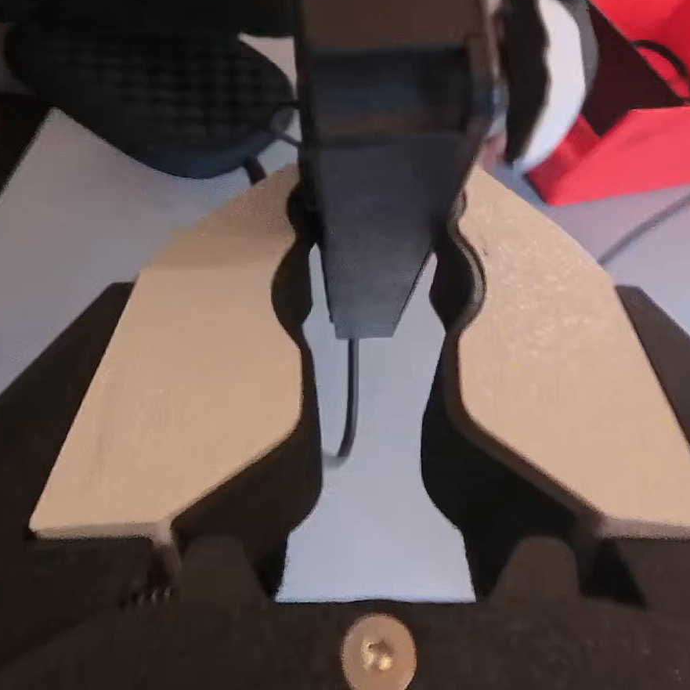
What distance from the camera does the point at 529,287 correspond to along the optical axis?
0.092 metres

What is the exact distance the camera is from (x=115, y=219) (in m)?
0.348

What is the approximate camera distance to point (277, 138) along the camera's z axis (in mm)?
397

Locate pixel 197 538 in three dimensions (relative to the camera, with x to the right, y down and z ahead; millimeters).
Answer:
(-15, 18, 70)

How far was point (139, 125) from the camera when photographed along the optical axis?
358mm

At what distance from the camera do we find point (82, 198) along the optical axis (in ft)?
1.148

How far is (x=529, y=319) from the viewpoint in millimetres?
87

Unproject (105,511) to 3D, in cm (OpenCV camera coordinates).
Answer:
(-2.4, 1.6, 7.0)

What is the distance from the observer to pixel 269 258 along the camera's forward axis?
0.099 meters

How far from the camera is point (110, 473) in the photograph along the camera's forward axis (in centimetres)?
7.3

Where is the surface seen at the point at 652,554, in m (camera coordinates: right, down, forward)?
(0.030, 0.019, 0.064)

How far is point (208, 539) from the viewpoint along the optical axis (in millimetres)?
67
